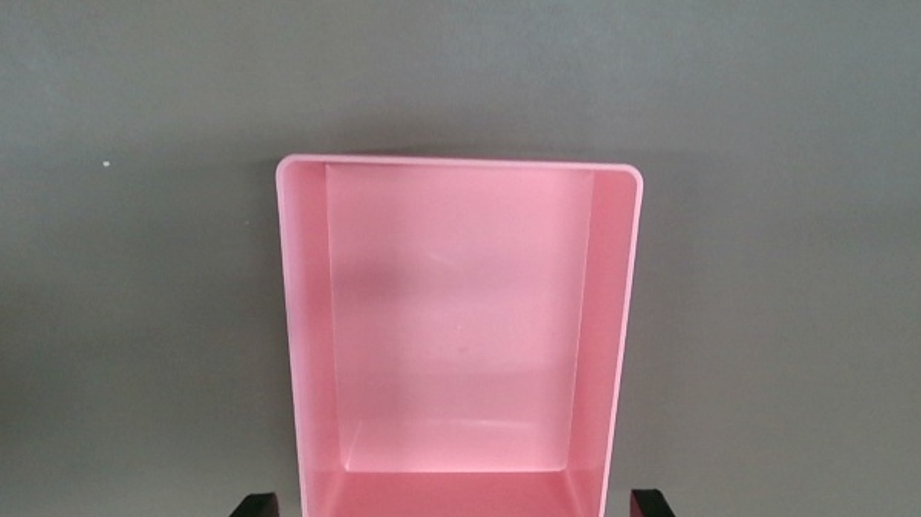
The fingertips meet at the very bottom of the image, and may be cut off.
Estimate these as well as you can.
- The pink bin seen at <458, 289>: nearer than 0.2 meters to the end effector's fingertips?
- No.
